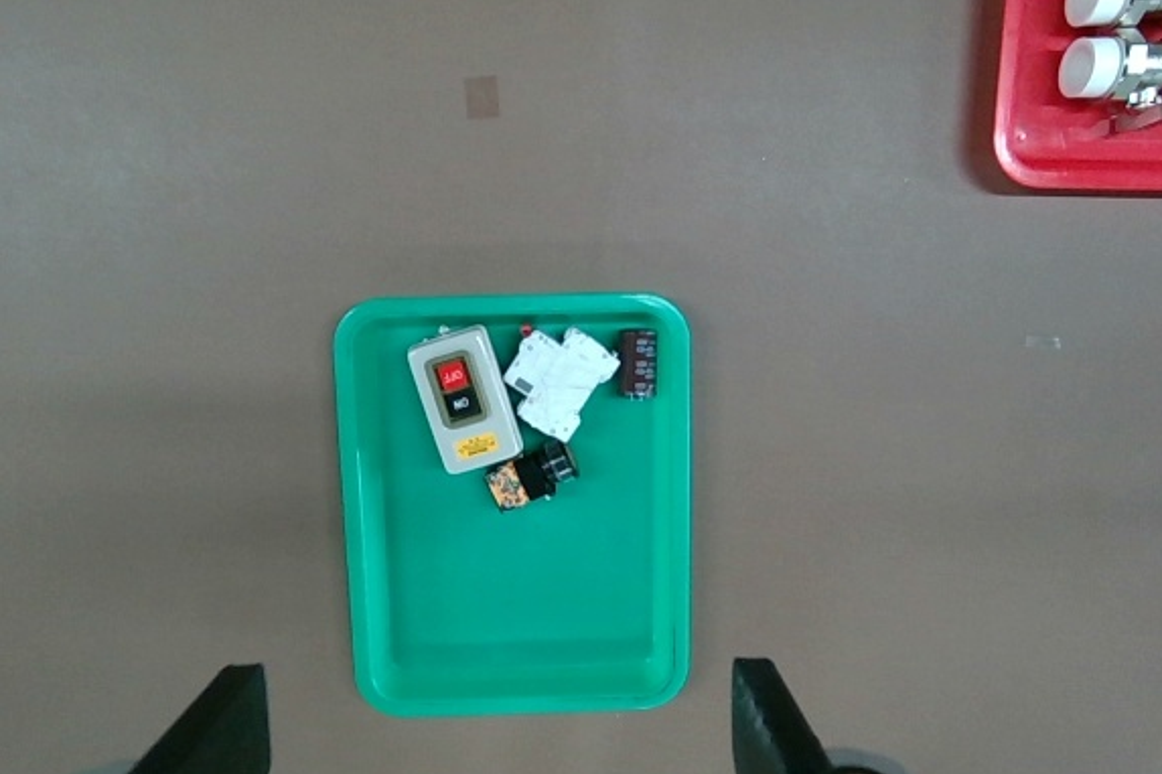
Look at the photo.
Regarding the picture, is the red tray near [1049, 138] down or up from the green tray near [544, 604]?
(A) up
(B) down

A

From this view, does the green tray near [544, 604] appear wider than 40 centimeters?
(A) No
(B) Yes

A

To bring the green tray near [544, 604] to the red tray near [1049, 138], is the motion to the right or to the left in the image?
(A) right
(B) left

A

